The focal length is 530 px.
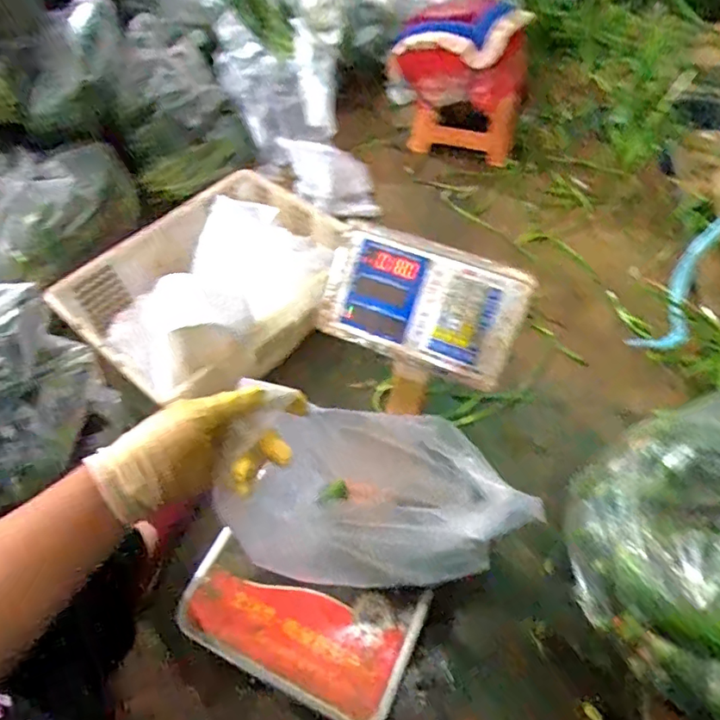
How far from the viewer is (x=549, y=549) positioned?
0.79 m

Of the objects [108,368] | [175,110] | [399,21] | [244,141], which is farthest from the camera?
[399,21]

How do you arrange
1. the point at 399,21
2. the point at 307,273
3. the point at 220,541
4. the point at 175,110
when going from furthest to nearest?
the point at 399,21
the point at 175,110
the point at 307,273
the point at 220,541

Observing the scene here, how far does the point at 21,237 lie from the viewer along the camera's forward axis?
1.05 m

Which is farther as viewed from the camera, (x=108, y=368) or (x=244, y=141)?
(x=244, y=141)

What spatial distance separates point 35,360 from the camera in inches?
29.65

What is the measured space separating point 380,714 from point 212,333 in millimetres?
572

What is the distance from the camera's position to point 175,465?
41.1 centimetres

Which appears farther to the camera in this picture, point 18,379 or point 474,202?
point 474,202

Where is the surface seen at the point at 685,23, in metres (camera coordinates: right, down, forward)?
(1.023, -1.058, 1.680)

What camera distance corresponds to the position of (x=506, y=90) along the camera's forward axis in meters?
1.36

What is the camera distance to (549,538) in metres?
0.79

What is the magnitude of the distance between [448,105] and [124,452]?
1.35 metres

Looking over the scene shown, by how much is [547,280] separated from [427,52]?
802 mm

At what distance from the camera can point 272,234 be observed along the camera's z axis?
1.03 meters

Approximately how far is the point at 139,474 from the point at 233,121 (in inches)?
50.44

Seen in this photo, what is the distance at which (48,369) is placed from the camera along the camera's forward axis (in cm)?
77.3

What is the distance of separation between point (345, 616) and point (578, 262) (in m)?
0.92

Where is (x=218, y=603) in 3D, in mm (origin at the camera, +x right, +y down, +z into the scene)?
(-187, 321, 704)

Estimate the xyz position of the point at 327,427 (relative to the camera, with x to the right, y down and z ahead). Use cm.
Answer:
(-3.4, 7.0, 55.5)

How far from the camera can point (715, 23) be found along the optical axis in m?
1.60

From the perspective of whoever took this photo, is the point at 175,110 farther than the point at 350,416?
Yes

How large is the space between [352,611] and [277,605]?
0.10 m
